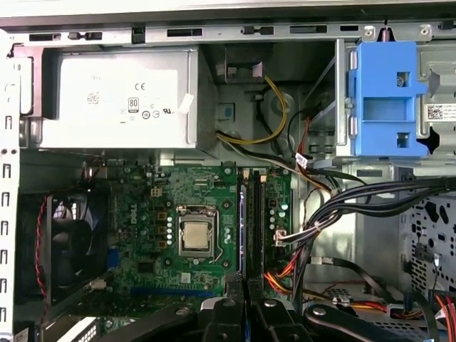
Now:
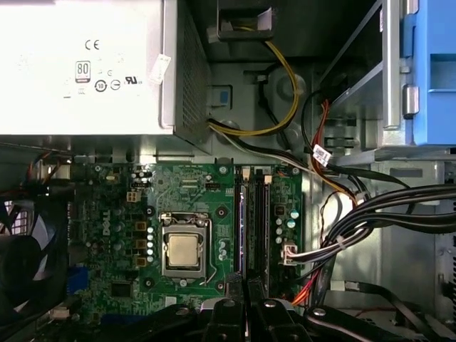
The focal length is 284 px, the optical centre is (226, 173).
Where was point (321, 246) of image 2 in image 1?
[303, 229]
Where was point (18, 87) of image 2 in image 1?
[88, 115]
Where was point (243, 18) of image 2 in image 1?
[242, 66]
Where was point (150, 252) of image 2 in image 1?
[169, 237]
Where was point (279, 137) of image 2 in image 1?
[273, 144]
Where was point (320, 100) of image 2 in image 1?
[303, 117]
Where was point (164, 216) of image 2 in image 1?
[180, 208]
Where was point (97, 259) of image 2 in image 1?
[126, 243]
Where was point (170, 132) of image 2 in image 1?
[193, 146]
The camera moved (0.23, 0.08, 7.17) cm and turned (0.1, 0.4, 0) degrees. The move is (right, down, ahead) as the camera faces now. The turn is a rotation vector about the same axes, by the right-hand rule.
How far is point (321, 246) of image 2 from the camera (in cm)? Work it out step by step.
Same point in image 1: (303, 229)
Lens distortion: small
Without the rotation = (303, 229) rotated by (-0.1, -0.4, 0) degrees = (301, 229)
Disparity in x = 301 - 321 = -20 px
Pixels from centre = 301 - 226 = 75 px
Depth = (focal length * move right - pixels from centre * move ahead) / disparity = (284 * 0.23 - 75 * 7.17) / (-20) = (65.32 - 537.75) / (-20) = -472.43 / (-20) = 23.6 cm
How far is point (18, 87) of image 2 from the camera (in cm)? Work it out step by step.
Same point in image 1: (88, 115)
Lens distortion: small
Without the rotation = (88, 115) rotated by (-0.1, -0.4, 0) degrees = (86, 115)
Disparity in x = 86 - 18 = 68 px
Pixels from centre = 86 - 226 = -140 px
Depth = (focal length * move right - pixels from centre * move ahead) / disparity = (284 * 0.23 - (-140) * 7.17) / 68 = (65.32 - (-1003.8)) / 68 = 1069.12 / 68 = 15.7 cm
